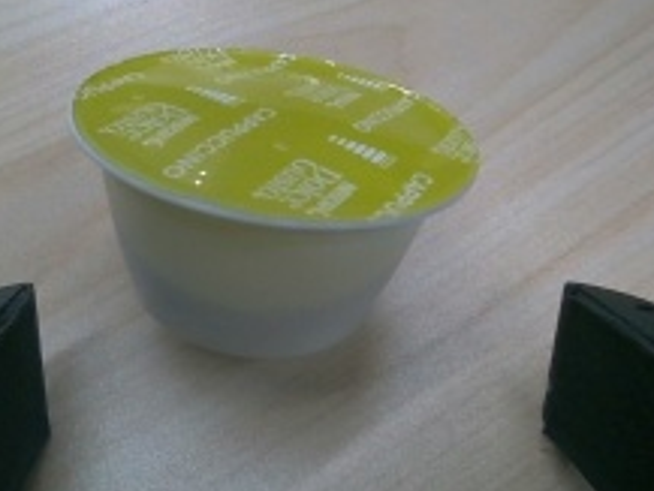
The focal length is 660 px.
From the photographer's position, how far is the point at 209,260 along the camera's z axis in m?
0.082

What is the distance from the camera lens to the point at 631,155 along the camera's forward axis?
141mm

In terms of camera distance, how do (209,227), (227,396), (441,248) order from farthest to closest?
(441,248)
(227,396)
(209,227)

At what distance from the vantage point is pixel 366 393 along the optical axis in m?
0.107

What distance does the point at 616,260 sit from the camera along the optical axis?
0.415 feet

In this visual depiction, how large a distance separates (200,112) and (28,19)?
3.29 inches

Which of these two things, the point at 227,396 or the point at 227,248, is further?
the point at 227,396

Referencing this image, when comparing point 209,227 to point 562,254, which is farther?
point 562,254

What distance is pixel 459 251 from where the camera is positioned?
12.3cm

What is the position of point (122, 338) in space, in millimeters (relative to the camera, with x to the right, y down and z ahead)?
(-34, 16, 106)

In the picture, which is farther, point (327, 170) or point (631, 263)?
point (631, 263)

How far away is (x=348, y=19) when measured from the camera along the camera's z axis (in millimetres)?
153

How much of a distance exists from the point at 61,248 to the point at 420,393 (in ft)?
0.221

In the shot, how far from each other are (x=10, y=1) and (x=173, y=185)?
103 millimetres

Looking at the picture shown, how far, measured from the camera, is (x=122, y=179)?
0.073m

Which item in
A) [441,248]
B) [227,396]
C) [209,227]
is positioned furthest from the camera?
[441,248]

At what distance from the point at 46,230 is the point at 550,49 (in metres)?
0.114

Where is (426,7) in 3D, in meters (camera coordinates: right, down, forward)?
(0.022, -0.054, 0.157)

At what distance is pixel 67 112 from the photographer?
130 mm

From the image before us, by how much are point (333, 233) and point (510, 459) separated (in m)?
0.053

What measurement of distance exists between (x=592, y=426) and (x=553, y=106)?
79 millimetres

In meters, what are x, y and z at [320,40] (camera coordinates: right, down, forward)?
(-0.002, -0.045, 0.148)

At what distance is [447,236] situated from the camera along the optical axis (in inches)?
4.92
